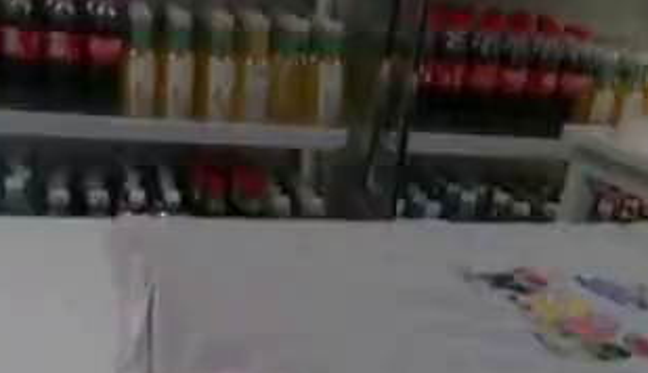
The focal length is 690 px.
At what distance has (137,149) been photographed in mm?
1503

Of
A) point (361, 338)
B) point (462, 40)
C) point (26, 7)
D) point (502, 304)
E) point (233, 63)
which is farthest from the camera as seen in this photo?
point (462, 40)

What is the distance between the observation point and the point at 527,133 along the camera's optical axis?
5.085 feet

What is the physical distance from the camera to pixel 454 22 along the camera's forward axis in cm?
148.4

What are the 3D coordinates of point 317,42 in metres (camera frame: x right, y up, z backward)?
(-0.017, 0.270, -1.360)

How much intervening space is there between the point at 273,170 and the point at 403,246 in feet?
3.325

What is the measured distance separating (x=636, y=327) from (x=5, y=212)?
109.6 centimetres

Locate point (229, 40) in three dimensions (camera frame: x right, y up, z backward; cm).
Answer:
(-17.8, 26.7, -130.4)

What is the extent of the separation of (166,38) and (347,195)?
46.5 cm

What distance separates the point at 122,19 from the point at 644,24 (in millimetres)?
1415

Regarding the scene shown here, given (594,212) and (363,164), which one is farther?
(594,212)

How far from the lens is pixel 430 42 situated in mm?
1440

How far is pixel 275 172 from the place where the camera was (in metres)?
1.573

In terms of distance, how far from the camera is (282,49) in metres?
1.346

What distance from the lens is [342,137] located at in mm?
1384

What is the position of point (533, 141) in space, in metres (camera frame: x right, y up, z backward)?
(0.426, 0.088, -1.497)

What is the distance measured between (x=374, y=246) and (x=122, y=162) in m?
1.034

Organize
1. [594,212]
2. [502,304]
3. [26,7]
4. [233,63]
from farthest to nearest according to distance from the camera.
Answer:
1. [594,212]
2. [233,63]
3. [26,7]
4. [502,304]

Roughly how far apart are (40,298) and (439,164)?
4.589 ft

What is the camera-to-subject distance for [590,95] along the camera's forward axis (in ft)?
5.150

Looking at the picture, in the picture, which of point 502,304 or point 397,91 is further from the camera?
point 397,91

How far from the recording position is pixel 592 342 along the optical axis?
1.497ft

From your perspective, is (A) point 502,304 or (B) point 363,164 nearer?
(A) point 502,304
